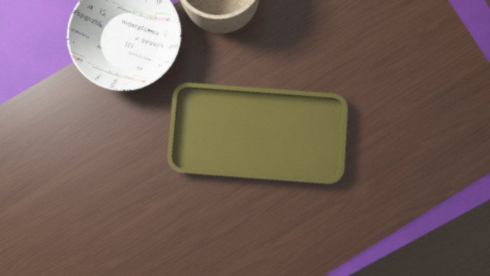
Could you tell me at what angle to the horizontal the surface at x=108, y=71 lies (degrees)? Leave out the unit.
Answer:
45
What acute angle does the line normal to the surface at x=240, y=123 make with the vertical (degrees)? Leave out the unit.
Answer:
0
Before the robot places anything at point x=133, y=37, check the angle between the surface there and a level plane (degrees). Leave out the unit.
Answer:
0
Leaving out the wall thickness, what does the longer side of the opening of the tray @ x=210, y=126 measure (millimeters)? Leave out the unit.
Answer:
215
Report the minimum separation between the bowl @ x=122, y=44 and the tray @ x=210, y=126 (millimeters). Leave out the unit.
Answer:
30
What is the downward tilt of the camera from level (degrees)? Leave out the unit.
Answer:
85
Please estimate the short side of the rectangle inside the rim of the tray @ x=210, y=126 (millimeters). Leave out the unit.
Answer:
105
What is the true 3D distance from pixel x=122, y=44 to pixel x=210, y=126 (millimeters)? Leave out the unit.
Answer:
158
